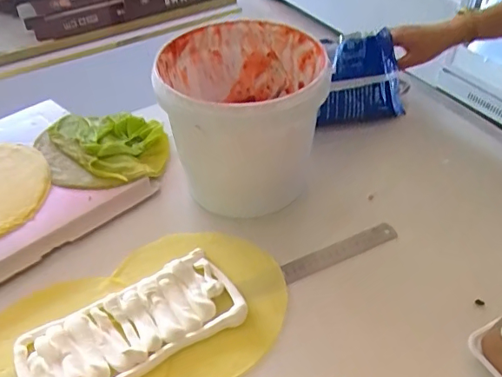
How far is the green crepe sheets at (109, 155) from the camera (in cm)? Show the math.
Edge pixels: (33, 146), (169, 141)
Real span: about 20.2 cm
Apparent span = sqrt((169 - 33)^2 + (146 - 141)^2) = 136 px
Focal length: about 490 px
Depth = focal length * real span / apparent span = 490 * 20.2 / 136 = 72.8 cm
